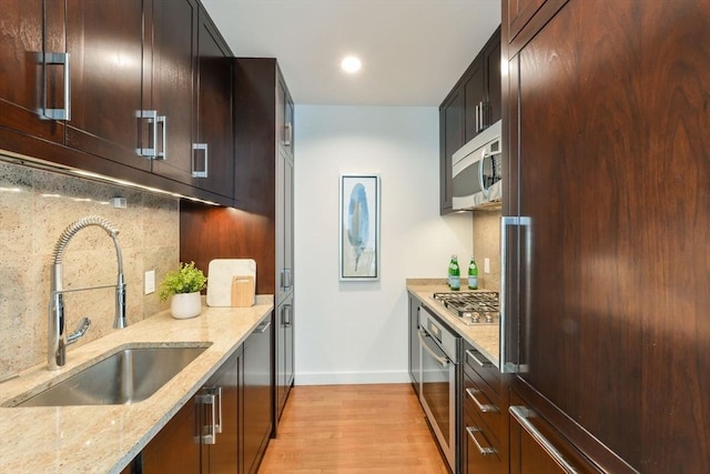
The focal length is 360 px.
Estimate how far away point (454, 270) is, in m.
3.047
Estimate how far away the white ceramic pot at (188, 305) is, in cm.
192.9
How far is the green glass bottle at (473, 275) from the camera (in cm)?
302.0
